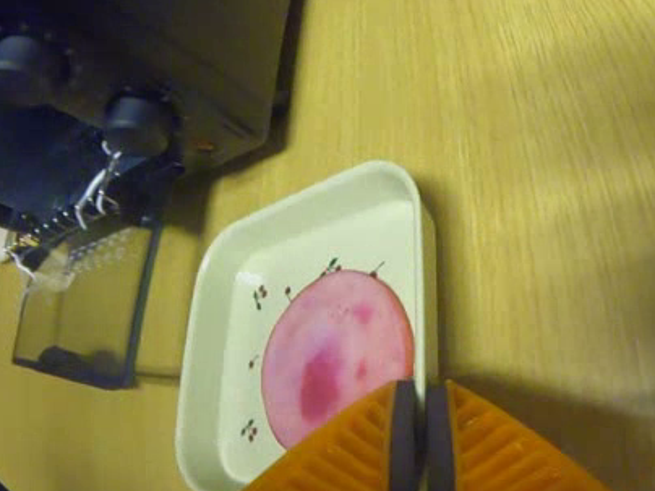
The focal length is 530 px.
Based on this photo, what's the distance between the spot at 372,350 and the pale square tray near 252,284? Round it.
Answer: 9 centimetres
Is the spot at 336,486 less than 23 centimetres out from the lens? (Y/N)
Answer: Y
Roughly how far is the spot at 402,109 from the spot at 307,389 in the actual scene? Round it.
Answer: 15 centimetres
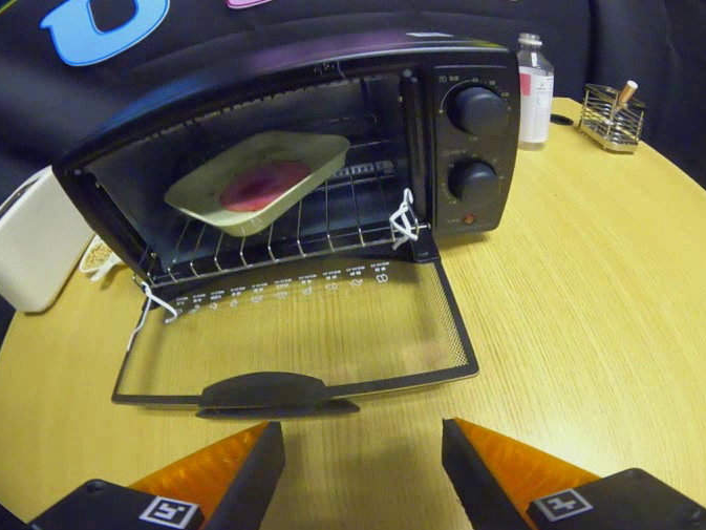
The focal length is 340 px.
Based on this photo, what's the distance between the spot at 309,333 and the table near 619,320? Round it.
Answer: 25 centimetres
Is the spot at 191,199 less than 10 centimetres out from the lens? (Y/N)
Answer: N
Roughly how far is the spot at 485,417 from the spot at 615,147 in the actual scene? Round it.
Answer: 48 centimetres
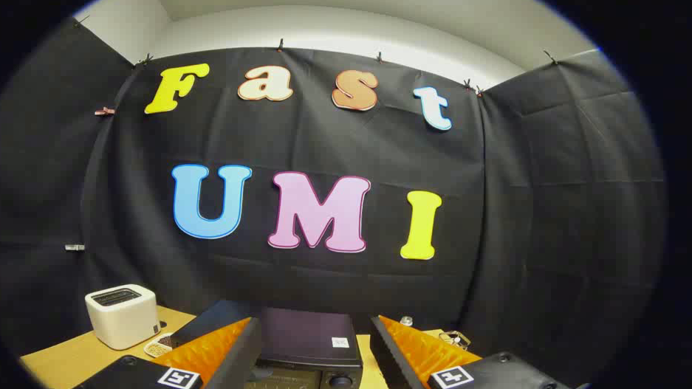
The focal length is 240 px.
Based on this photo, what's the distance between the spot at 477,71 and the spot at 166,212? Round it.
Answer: 200 centimetres
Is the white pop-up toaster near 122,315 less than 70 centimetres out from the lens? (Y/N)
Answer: Y
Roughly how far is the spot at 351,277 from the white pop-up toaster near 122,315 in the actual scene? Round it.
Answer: 77 centimetres
